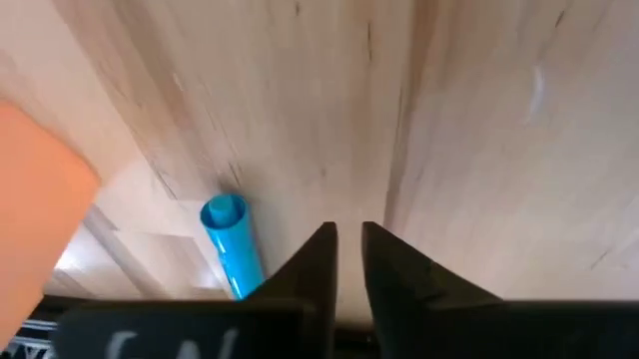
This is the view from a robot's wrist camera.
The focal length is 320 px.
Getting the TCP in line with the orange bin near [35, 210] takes eleven centimetres left and one centimetre up.
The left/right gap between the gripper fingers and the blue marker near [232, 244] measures five centimetres left.
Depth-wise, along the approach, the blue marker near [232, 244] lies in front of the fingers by two centimetres.
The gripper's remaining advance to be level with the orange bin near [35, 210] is one centimetre.
